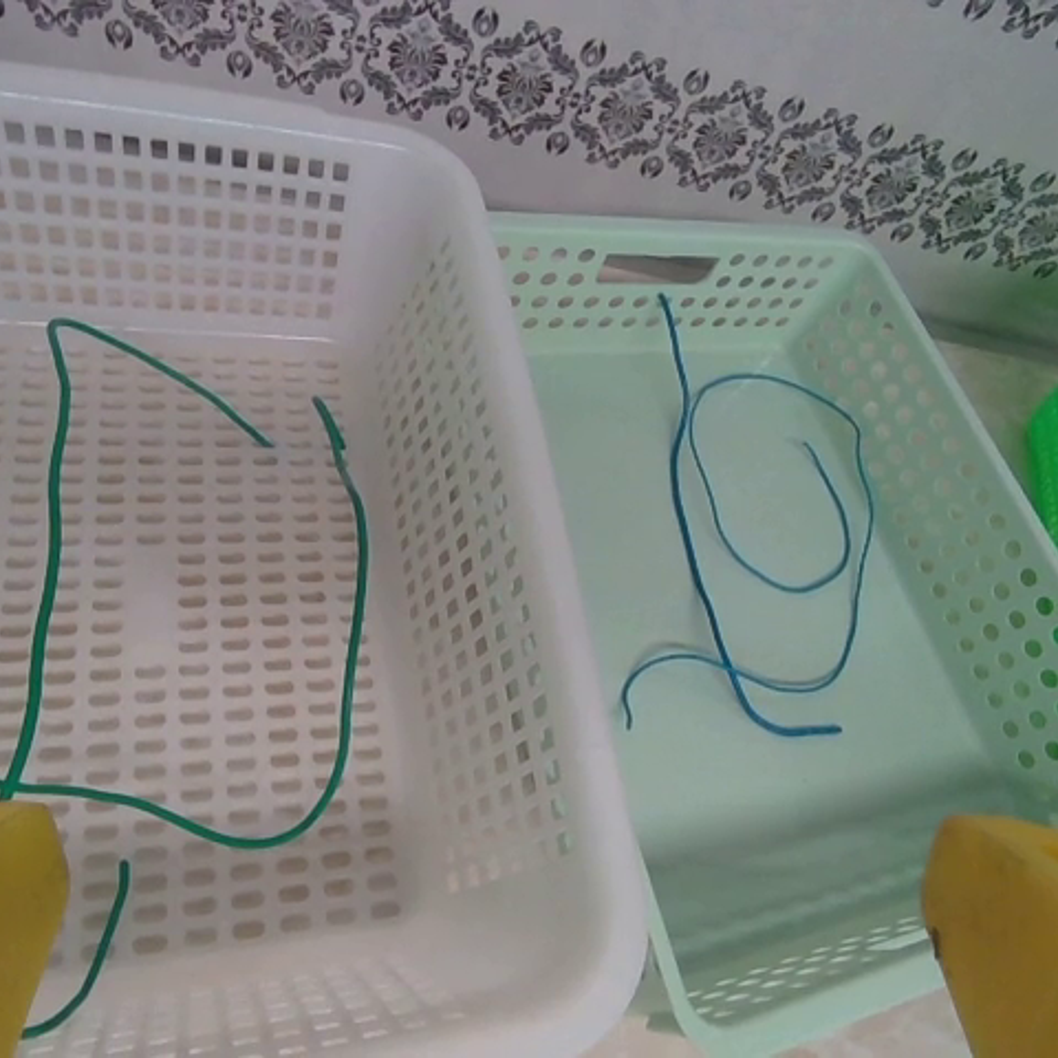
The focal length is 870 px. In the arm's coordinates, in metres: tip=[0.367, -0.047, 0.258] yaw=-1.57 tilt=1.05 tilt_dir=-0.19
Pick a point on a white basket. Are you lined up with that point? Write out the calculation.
White basket: at (128, 111)
Spot straight below the gripper: (282, 991)
Error right in the image ≈ -0.106 m
Error up in the image ≈ 0.294 m
Image right, in the arm's axes = (cos(yaw), sin(yaw)) = (cos(-1.57), sin(-1.57)) = (0.001, -1.000)
Image up, in the arm's axes = (-sin(yaw), cos(yaw)) = (1.000, 0.001)
Move = error right × image right + error up × image up = -0.106 × (0.001, -1.000) + 0.294 × (1.000, 0.001) = (0.294, 0.106) m
Target = tip + move = (0.367, -0.047) + (0.294, 0.106) = (0.661, 0.059) m
Distance to move = √(0.294² + 0.106²) = 0.313 m
Lined up (within 0.02 m)? 0.313 ≥ 0.02, so no
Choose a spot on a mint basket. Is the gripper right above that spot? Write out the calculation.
Mint basket: at (988, 574)
Spot straight below the gripper: (282, 991)
Error right in the image ≈ 0.307 m
Error up in the image ≈ 0.186 m
Image right, in the arm's axes = (cos(yaw), sin(yaw)) = (cos(-1.57), sin(-1.57)) = (0.001, -1.000)
Image up, in the arm's axes = (-sin(yaw), cos(yaw)) = (1.000, 0.001)
Move = error right × image right + error up × image up = 0.307 × (0.001, -1.000) + 0.186 × (1.000, 0.001) = (0.186, -0.307) m
Target = tip + move = (0.367, -0.047) + (0.186, -0.307) = (0.553, -0.354) m
Distance to move = √(0.186² + (-0.307)²) = 0.359 m
Lined up (within 0.02 m)? 0.359 ≥ 0.02, so no
